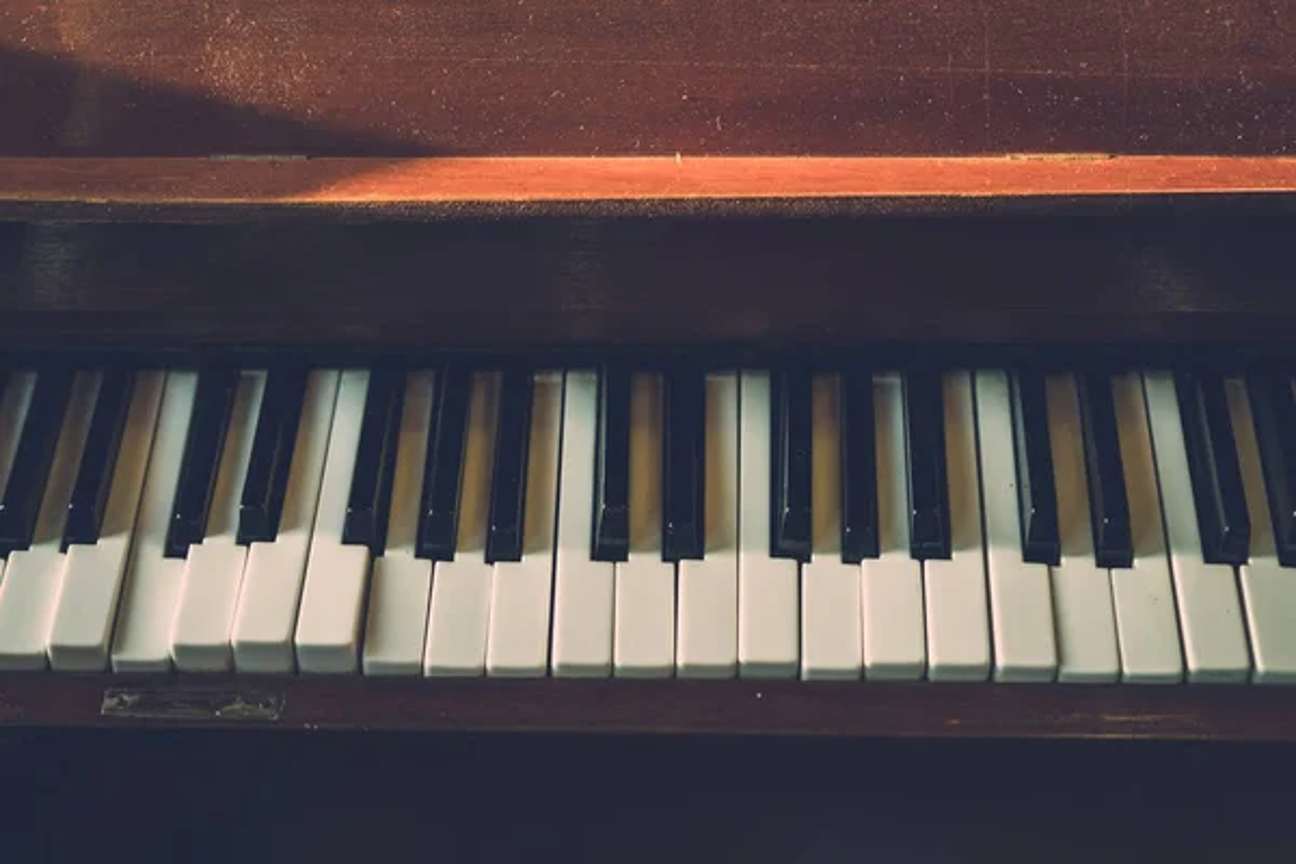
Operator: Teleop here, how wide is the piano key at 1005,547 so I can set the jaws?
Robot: 2.3 centimetres.
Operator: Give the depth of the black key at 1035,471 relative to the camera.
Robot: 82.0 centimetres.
